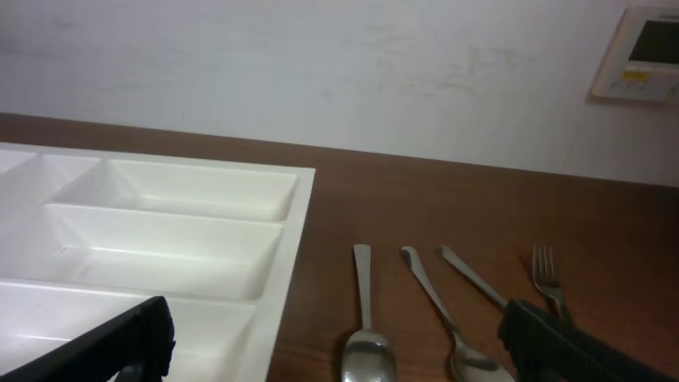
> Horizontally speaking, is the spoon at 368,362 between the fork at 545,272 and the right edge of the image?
No.
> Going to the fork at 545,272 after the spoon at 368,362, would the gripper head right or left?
Right.
